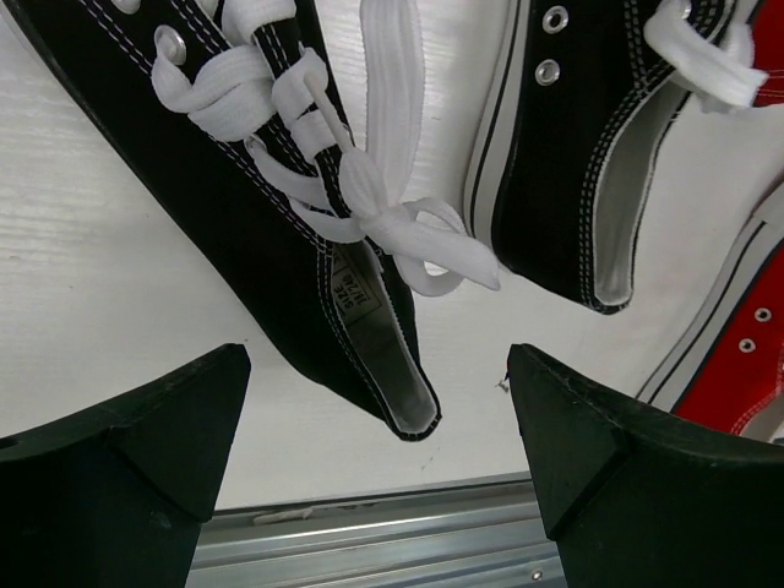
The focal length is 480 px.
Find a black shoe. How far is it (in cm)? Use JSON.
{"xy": [583, 103], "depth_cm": 17.0}
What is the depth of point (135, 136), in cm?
14.2
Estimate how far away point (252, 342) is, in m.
0.221
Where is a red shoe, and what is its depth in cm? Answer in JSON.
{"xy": [719, 380], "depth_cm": 30.0}
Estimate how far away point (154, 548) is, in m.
0.094
